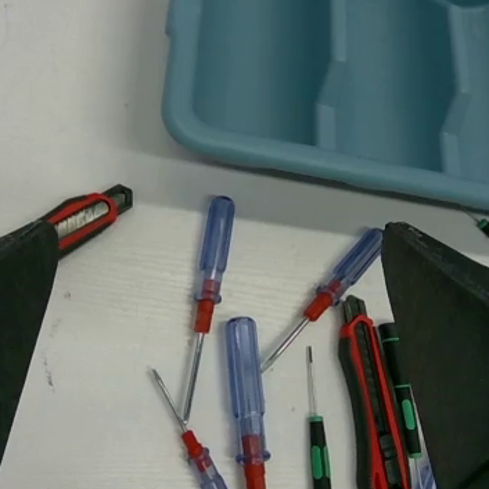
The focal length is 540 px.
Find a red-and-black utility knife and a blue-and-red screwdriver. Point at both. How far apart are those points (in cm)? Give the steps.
Red-and-black utility knife: pixel (381, 464), depth ≈ 38.6 cm
Blue-and-red screwdriver: pixel (222, 211), depth ≈ 41.2 cm
Offset in the image plane ≈ 21.4 cm
Depth offset = 41.2 − 38.6 = 2.6 cm
Total distance = √(offset in the image plane² + depth offset²) = √(21.4² + 2.6²) = 21.6 cm
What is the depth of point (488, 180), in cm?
51.7
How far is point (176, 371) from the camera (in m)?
0.377
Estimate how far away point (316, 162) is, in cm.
36.4
